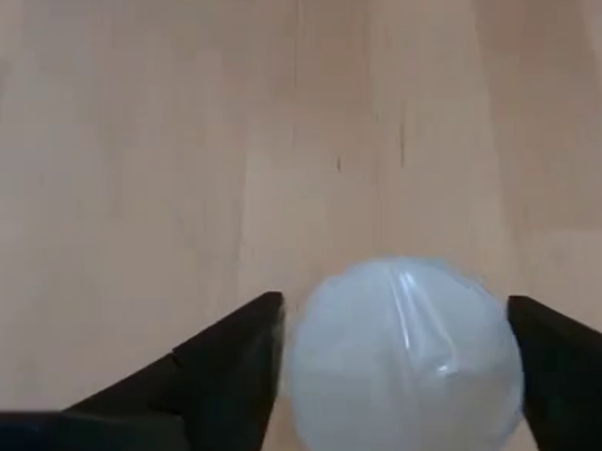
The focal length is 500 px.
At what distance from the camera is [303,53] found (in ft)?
0.63

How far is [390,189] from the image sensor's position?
17.0 centimetres

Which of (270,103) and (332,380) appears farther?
(270,103)

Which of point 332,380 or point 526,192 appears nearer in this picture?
point 332,380

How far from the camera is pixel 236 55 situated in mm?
193

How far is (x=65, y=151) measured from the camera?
18.1cm

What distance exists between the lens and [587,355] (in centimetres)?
7.1

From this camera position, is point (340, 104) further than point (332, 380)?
Yes

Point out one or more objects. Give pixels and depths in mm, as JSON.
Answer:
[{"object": "white cap", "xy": [402, 372], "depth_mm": 88}]

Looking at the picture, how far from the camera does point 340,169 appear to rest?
173mm

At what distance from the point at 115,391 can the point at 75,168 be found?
0.13 metres

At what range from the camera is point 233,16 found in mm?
199

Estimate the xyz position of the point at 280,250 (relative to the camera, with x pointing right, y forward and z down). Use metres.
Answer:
(-0.006, 0.164, 0.008)

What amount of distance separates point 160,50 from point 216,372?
0.512 ft

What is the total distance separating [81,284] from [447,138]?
0.13 metres

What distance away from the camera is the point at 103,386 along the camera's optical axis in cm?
15.1

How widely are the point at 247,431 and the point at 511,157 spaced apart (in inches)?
5.33

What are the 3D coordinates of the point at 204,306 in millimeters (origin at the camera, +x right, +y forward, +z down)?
(-29, 158, 25)
